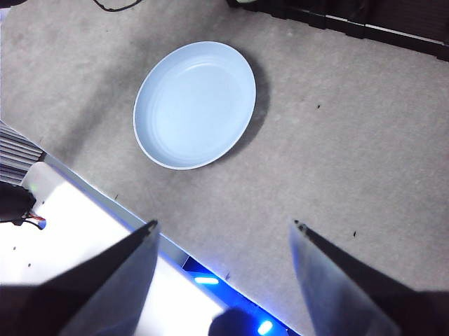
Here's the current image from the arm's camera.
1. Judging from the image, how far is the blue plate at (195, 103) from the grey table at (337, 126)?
21.2 centimeters.
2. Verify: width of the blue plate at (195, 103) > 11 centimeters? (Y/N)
Y.
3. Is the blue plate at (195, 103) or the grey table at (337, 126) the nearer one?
The grey table.
